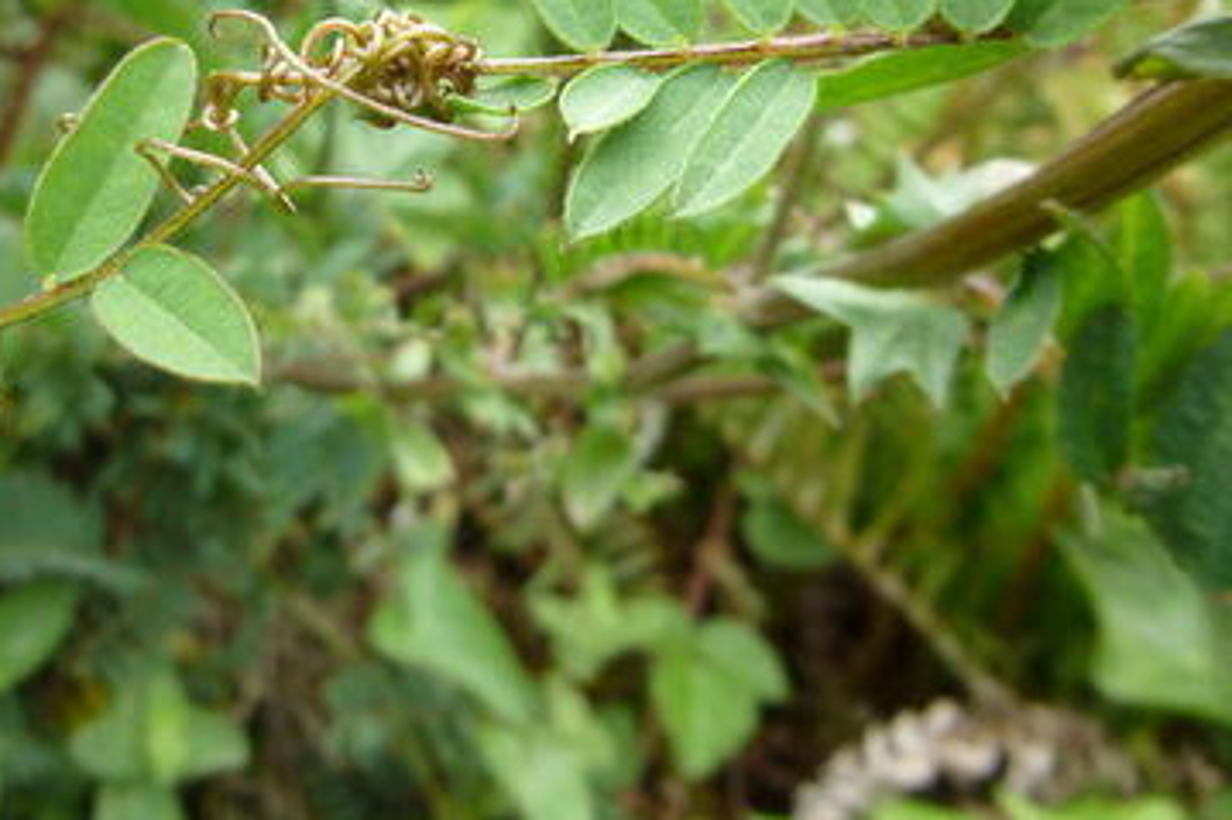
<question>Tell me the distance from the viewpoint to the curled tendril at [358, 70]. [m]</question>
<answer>Roughly 0.139m.</answer>
